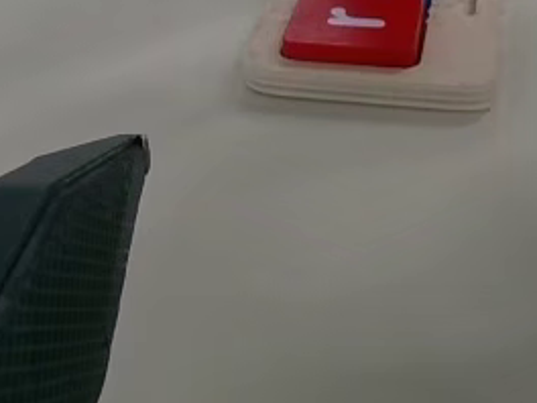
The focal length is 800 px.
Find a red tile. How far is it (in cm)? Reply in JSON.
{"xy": [342, 23], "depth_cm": 17.9}
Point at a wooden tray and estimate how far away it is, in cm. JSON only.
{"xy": [454, 78], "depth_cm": 16.7}
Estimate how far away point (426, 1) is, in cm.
18.8
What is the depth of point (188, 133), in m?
0.17
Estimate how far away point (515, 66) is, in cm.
18.4
